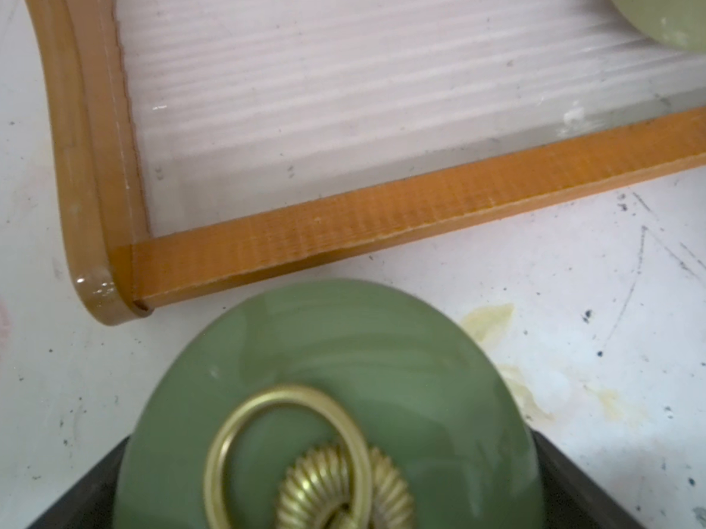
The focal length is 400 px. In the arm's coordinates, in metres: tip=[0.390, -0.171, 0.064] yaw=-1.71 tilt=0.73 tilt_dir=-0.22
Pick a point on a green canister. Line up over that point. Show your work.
Green canister: at (327, 408)
Where the gripper would land: (332, 457)
Gap right in the picture ≈ -0.003 m
Gap up in the picture ≈ 0.016 m
Picture right, in the arm's axes = (cos(yaw), sin(yaw)) = (cos(-1.71), sin(-1.71)) = (-0.139, -0.990)
Picture up, in the arm's axes = (-sin(yaw), cos(yaw)) = (0.990, -0.139)
Move = gap right × picture right + gap up × picture up = -0.003 × (-0.139, -0.990) + 0.016 × (0.990, -0.139) = (0.016, 0.001) m
Target = tip + move = (0.390, -0.171) + (0.016, 0.001) = (0.406, -0.170) m
Distance to move = √(0.016² + 0.001²) = 0.016 m
Lined up to begin with (within 0.02 m)? 0.016 < 0.02, so yes
